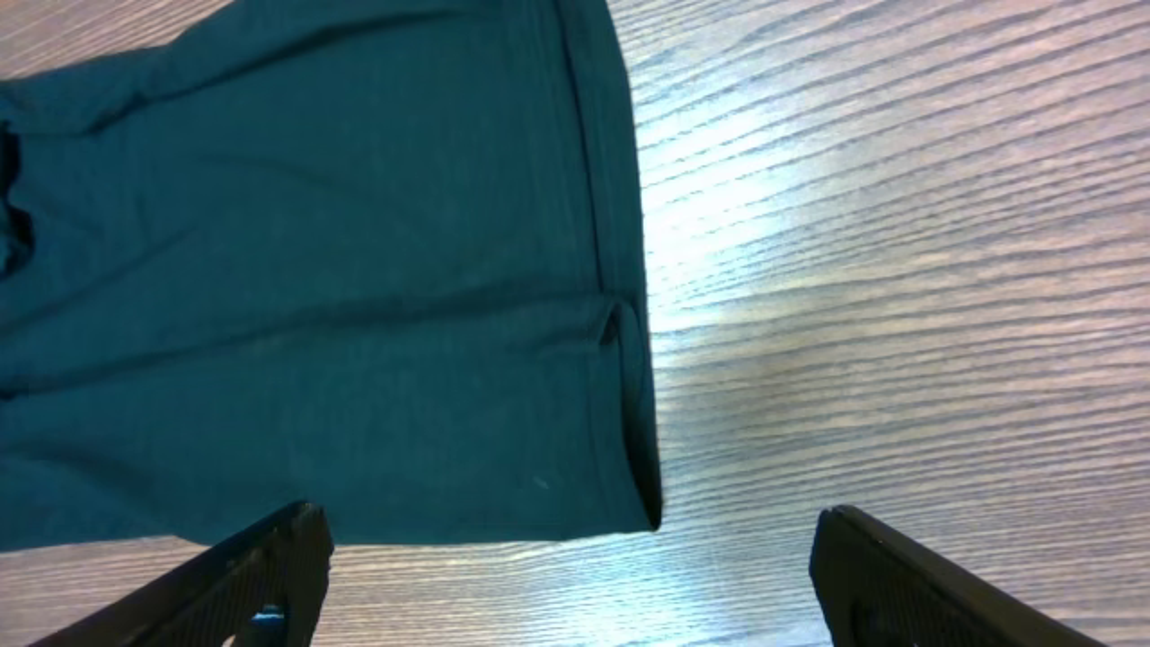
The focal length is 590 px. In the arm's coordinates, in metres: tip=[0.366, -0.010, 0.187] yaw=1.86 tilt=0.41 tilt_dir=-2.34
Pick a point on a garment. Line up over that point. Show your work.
Garment: pixel (326, 311)
Where the gripper would land: (656, 363)
Gap right in the picture ≈ -0.185 m
Gap up in the picture ≈ 0.022 m
Picture right, in the arm's axes = (cos(yaw), sin(yaw)) = (cos(1.86), sin(1.86)) = (-0.285, 0.958)
Picture up, in the arm's axes = (-sin(yaw), cos(yaw)) = (-0.958, -0.285)
Move = gap right × picture right + gap up × picture up = -0.185 × (-0.285, 0.958) + 0.022 × (-0.958, -0.285) = (0.032, -0.183) m
Target = tip + move = (0.366, -0.010) + (0.032, -0.183) = (0.398, -0.193) m
Distance to move = √(0.032² + (-0.183)²) = 0.186 m
Lined up before the move (within 0.02 m)? 0.186 ≥ 0.02, so no
